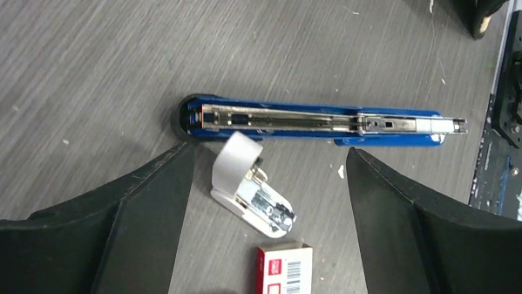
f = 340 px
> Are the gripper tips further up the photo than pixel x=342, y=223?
Yes
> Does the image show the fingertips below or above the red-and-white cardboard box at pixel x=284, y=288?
Above
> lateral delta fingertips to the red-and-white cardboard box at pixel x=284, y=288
Right 0.9 centimeters
